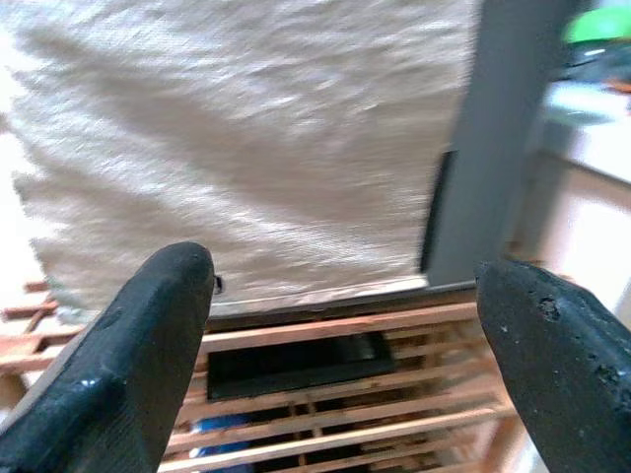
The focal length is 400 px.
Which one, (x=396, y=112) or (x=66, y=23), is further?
(x=396, y=112)

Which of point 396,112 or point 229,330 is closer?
point 396,112

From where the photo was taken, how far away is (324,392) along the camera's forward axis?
51.6 centimetres

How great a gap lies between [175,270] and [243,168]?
0.796 ft

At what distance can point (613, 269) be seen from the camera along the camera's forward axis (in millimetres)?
427

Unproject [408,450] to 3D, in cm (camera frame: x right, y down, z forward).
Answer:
(14.8, 35.3, 63.9)

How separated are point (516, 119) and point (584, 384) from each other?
0.338m

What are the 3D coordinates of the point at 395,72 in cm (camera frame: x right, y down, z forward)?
(5.9, -11.7, 29.5)

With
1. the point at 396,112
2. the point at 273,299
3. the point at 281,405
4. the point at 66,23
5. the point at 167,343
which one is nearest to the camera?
the point at 167,343

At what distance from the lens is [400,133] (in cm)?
32.1

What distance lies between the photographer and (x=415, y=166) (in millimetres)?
342

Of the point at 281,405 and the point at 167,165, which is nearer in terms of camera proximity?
the point at 167,165

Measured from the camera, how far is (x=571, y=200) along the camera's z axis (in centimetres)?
46.9

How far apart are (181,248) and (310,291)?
29.2 centimetres

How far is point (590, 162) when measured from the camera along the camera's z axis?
1.416ft

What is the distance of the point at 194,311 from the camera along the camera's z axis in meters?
0.086

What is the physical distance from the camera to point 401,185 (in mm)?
349

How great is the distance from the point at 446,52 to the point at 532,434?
0.284 meters

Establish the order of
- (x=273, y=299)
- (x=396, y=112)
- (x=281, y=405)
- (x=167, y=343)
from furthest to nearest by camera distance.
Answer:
(x=281, y=405) > (x=273, y=299) > (x=396, y=112) > (x=167, y=343)

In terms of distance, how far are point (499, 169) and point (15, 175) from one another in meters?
0.401

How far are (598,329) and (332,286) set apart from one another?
31.9 centimetres

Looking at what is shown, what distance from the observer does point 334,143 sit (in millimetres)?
314

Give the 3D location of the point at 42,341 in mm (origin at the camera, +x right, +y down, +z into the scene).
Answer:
(-250, 101, 364)
